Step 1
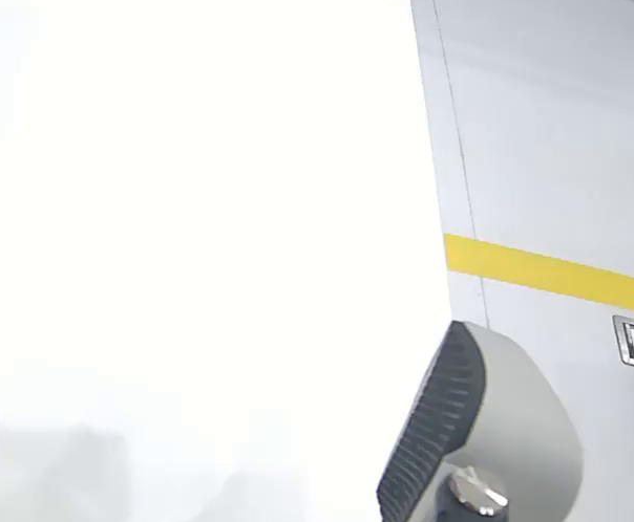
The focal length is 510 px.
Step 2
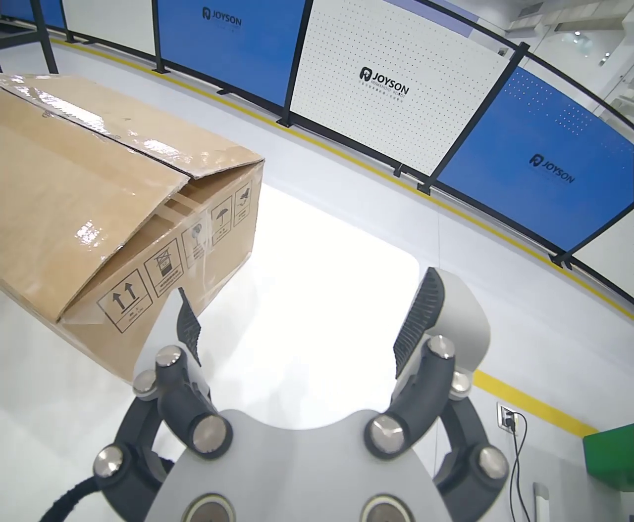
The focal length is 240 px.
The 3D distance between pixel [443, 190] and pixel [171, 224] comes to 252.7 centimetres.
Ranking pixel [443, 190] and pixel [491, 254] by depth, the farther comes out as pixel [443, 190].
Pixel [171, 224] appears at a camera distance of 18.2 centimetres.
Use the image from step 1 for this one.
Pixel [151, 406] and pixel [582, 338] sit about 114.9 centimetres from each other.
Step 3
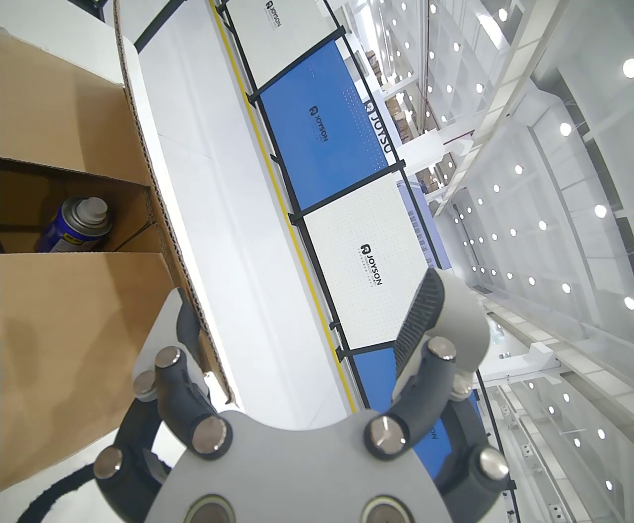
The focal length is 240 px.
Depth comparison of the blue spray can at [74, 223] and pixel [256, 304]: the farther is pixel [256, 304].
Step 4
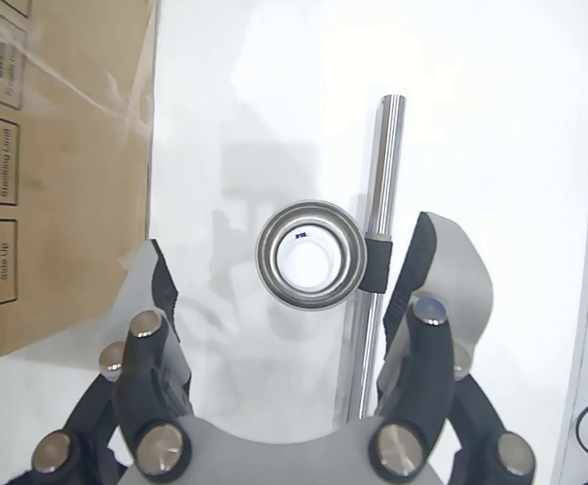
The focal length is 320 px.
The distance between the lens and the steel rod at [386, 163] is 19.8 centimetres.
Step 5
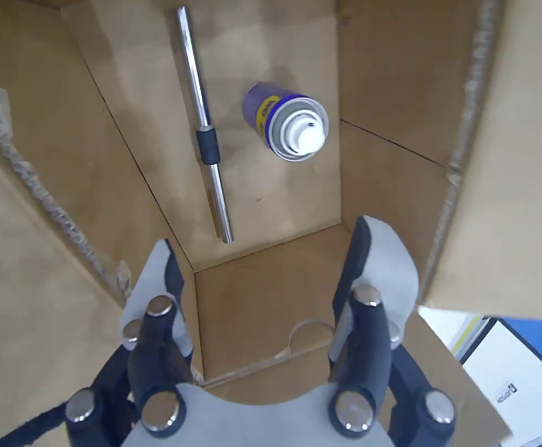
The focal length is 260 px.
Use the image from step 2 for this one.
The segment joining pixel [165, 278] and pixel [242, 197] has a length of 11.3 centimetres.
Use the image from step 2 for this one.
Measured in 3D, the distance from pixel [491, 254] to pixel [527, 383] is 104.5 centimetres.
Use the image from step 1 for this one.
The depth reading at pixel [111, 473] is 16.6 centimetres.
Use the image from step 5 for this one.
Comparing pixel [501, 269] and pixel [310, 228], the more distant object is pixel [310, 228].
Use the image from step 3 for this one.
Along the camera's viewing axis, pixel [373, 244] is 224.2 centimetres out.
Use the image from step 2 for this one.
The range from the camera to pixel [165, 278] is 20.1 centimetres.
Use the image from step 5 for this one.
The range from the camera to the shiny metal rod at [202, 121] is 24.3 centimetres.
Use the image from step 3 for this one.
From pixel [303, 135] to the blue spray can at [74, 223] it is 259.2 centimetres.
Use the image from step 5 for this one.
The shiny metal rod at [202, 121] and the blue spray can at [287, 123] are 10.7 centimetres apart.
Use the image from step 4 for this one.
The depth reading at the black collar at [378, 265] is 19.8 centimetres.
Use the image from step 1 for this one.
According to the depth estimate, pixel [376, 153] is 30.7 centimetres from the camera.
